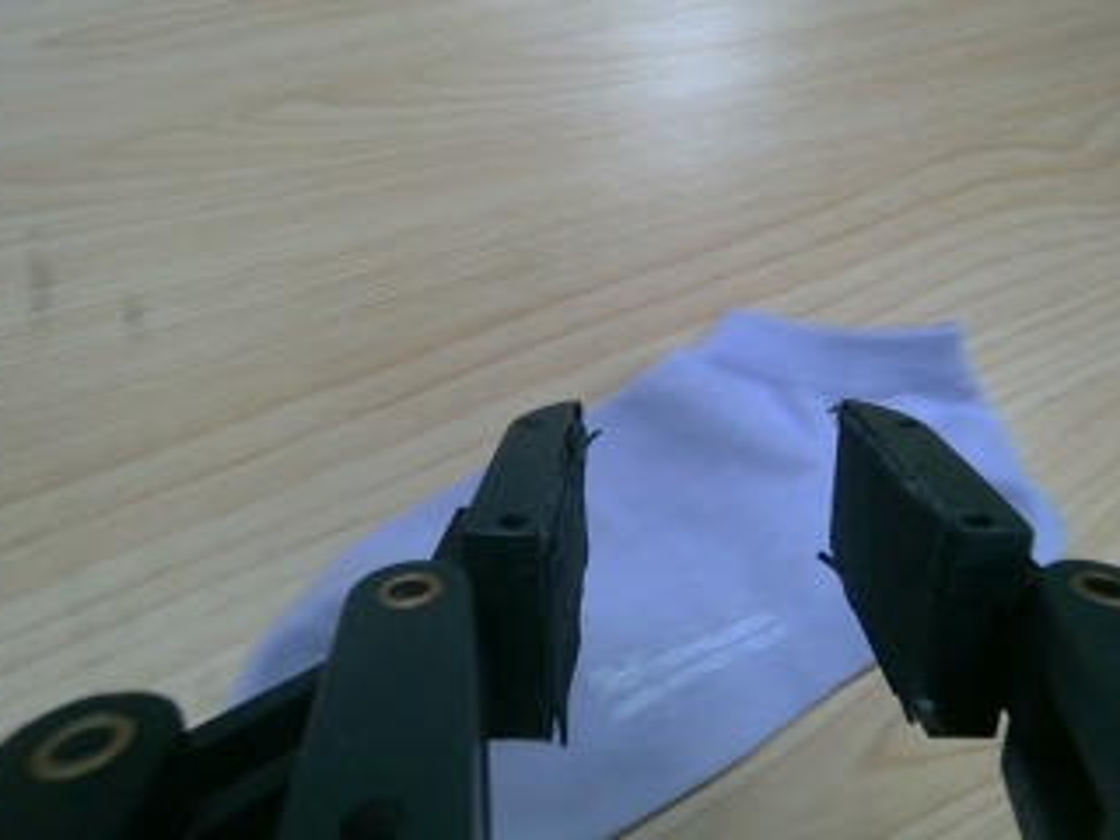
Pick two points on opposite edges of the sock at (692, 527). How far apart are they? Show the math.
Physical span ~ 8.1 cm
Opposite edges: (611, 399), (807, 706)
Span in pixels = sqrt((807 - 611)**2 + (706 - 399)**2) = 364 px
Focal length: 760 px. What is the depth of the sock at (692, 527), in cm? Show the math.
Distance from the camera = focal length * physical span / span in pixels = 760 * 8.1 / 364 = 16.9 cm
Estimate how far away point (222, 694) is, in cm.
15.0
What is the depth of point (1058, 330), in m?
0.215
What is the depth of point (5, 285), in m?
0.193
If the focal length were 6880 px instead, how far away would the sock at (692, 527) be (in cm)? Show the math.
Distance from the camera = focal length * physical span / span in pixels = 6880 * 8.1 / 364 = 153.1 cm
